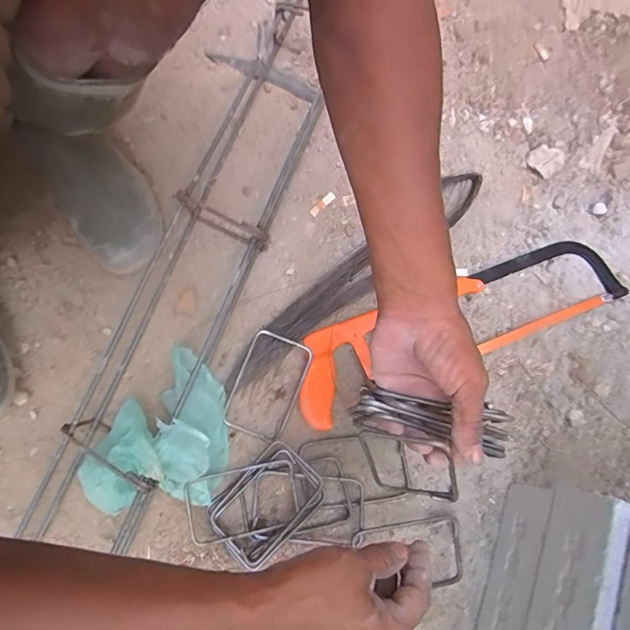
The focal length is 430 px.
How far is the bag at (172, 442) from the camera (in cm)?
46.0
